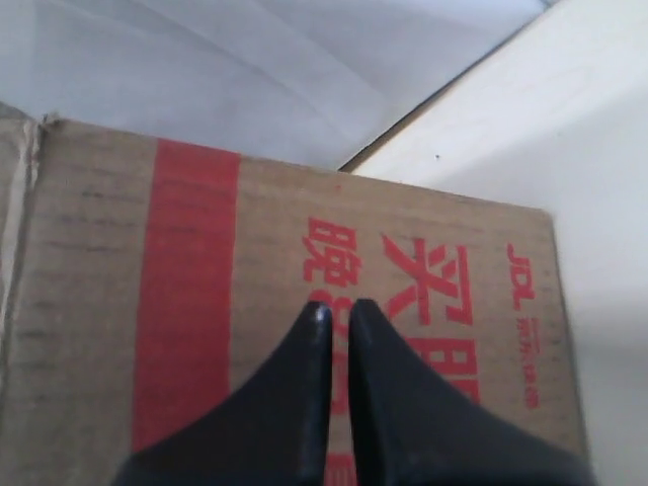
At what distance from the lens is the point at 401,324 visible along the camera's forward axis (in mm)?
157

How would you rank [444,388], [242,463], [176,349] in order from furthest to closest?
[176,349] → [444,388] → [242,463]

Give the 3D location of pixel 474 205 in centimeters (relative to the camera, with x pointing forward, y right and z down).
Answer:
(18.7, 5.7, -0.7)

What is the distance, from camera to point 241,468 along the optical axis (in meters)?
0.051

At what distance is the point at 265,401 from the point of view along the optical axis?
72 millimetres

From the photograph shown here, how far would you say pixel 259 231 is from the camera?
143mm

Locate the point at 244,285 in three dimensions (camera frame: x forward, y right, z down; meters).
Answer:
(0.137, -0.021, 0.017)

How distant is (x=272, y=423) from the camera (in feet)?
0.213

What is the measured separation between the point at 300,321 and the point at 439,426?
0.044 m

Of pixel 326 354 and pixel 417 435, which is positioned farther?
pixel 326 354

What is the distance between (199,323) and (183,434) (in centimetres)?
7.0

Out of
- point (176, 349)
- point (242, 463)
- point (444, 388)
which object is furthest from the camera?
point (176, 349)

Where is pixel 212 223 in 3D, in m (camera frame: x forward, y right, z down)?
(0.137, -0.030, 0.000)

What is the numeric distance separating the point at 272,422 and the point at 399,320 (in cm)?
9.7

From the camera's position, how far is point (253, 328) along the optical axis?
135mm

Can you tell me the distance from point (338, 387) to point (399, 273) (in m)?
0.041

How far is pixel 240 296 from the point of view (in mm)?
136

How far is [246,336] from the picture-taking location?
0.438 feet

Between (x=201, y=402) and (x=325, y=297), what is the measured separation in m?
0.045

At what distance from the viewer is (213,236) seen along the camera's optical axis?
0.136 m

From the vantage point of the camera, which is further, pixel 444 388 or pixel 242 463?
pixel 444 388

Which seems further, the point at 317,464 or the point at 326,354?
the point at 326,354
